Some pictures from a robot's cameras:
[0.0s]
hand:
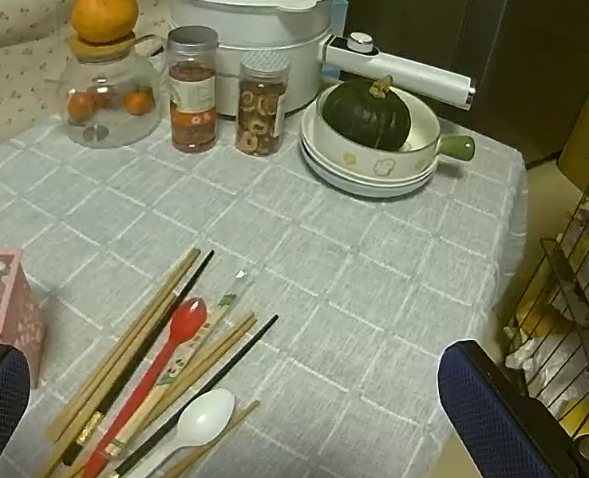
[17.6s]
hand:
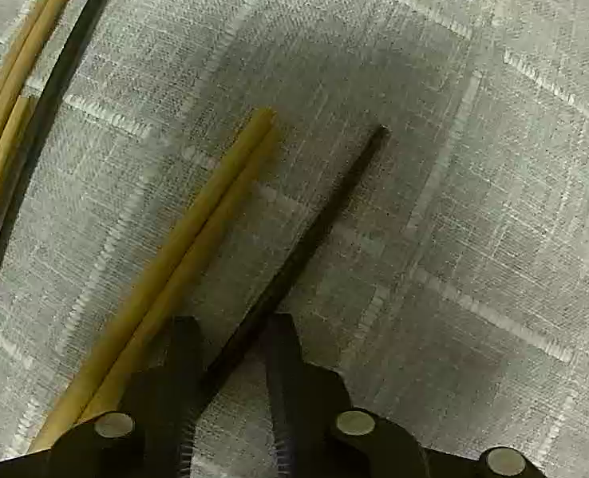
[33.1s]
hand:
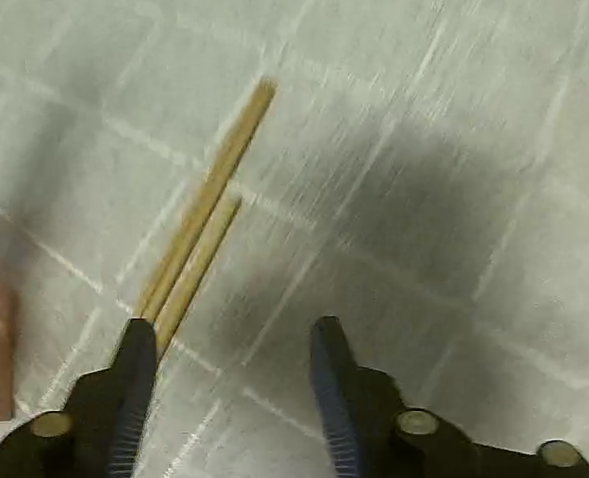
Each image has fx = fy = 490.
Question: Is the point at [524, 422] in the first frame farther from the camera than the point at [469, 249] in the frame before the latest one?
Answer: no

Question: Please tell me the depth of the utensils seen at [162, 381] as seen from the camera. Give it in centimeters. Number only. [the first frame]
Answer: 36.8

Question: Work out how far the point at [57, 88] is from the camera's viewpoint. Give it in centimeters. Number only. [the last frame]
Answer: 24.7

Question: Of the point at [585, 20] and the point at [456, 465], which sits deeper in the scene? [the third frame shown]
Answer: point at [585, 20]

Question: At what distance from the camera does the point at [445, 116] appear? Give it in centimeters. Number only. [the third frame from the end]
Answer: 76.7

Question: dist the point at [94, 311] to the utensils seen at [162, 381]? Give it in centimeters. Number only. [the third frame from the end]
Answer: 10.0

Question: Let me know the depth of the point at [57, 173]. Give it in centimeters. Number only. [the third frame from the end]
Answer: 53.1

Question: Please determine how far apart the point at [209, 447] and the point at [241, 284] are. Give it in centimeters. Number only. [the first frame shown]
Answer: 16.5

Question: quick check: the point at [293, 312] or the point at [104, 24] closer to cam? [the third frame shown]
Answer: point at [293, 312]

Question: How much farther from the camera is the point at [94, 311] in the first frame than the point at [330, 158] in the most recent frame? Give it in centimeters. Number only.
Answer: 19.8

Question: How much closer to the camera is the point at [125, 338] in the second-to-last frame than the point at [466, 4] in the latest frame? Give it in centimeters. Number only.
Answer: 11.0

